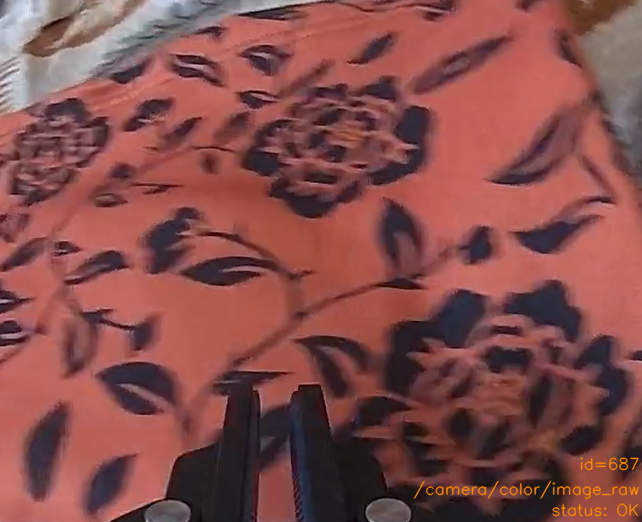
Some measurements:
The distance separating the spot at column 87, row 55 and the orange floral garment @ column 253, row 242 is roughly 31.2 centimetres.
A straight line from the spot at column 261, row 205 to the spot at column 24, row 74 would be 32.0 centimetres long.
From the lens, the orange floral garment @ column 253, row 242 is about 19.7 centimetres away.
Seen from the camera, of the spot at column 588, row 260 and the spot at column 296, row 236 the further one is the spot at column 296, row 236.
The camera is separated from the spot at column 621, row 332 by 12.4 centimetres.
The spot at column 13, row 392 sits 18.8 centimetres from the camera.
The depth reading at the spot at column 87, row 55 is 41.4 centimetres.
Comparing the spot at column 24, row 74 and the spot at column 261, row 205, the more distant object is the spot at column 24, row 74.
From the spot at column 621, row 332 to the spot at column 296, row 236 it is 11.1 centimetres.
